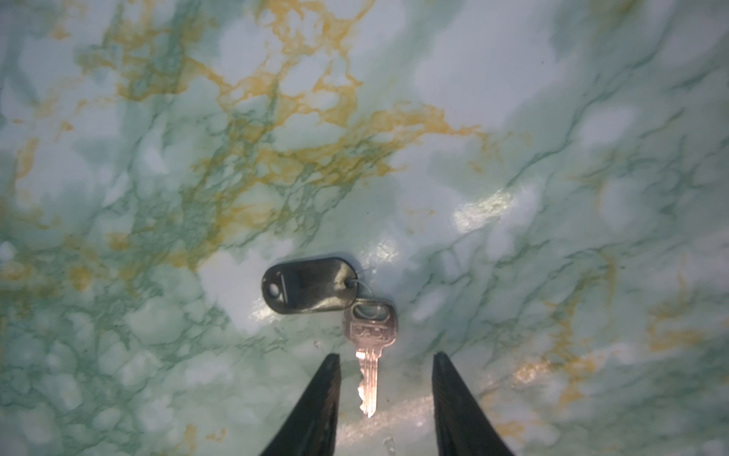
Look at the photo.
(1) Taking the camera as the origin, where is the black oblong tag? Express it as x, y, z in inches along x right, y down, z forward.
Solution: -1.3, 1.1, 4.5
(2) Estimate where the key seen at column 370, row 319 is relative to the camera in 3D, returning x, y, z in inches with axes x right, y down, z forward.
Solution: -0.2, 1.6, 4.4
